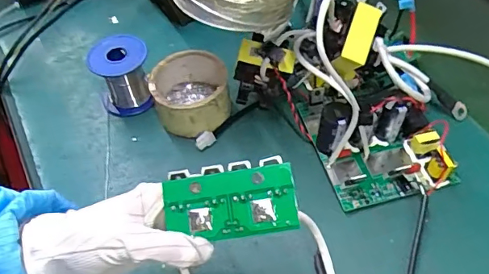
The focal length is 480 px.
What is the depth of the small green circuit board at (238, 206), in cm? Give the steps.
Endpoints: (164, 214), (296, 194)
Actual size ≈ 9.2 cm
Size in pixels = √((296 - 164)² + (214 - 194)²) = 134 px
Distance from the camera = focal length × actual size / size in pixels = 480 × 9.2 / 134 = 33.0 cm
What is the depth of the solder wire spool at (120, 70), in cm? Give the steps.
Endpoints: (120, 34), (120, 116)
Actual size ≈ 9.4 cm
Size in pixels = 116 - 34 = 82 px
Distance from the camera = focal length × actual size / size in pixels = 480 × 9.4 / 82 = 55.0 cm
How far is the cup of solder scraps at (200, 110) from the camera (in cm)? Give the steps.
Endpoints: (189, 49), (189, 138)
Actual size ≈ 9.8 cm
Size in pixels = 138 - 49 = 89 px
Distance from the camera = focal length × actual size / size in pixels = 480 × 9.8 / 89 = 52.9 cm
